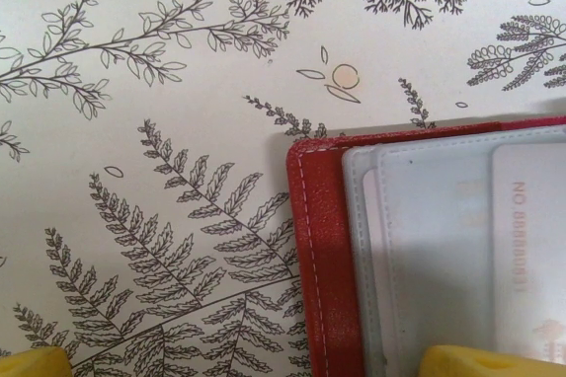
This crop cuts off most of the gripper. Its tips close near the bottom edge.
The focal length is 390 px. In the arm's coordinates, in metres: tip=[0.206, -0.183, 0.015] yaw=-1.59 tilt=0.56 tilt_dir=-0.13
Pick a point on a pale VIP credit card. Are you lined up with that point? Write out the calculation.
Pale VIP credit card: pixel (529, 171)
Spot straight below the gripper: (259, 356)
Offset right in the picture ≈ 0.065 m
Offset up in the picture ≈ 0.044 m
Picture right, in the arm's axes = (cos(yaw), sin(yaw)) = (cos(-1.59), sin(-1.59)) = (-0.019, -1.000)
Picture up, in the arm's axes = (-sin(yaw), cos(yaw)) = (1.000, -0.019)
Move = offset right * picture right + offset up * picture up = 0.065 * (-0.019, -1.000) + 0.044 * (1.000, -0.019) = (0.043, -0.066) m
Goal = tip + move = (0.206, -0.183) + (0.043, -0.066) = (0.249, -0.249) m
Distance to move = sqrt(0.043^2 + (-0.066)^2) = 0.079 m
Lined up (within 0.02 m)? 0.079 >= 0.02, so no
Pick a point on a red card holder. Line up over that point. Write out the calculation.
Red card holder: pixel (314, 159)
Spot straight below the gripper: (259, 356)
Offset right in the picture ≈ 0.013 m
Offset up in the picture ≈ 0.048 m
Picture right, in the arm's axes = (cos(yaw), sin(yaw)) = (cos(-1.59), sin(-1.59)) = (-0.019, -1.000)
Picture up, in the arm's axes = (-sin(yaw), cos(yaw)) = (1.000, -0.019)
Move = offset right * picture right + offset up * picture up = 0.013 * (-0.019, -1.000) + 0.048 * (1.000, -0.019) = (0.048, -0.014) m
Goal = tip + move = (0.206, -0.183) + (0.048, -0.014) = (0.254, -0.197) m
Distance to move = sqrt(0.048^2 + (-0.014)^2) = 0.050 m
Lined up before moving (within 0.02 m)? 0.050 >= 0.02, so no
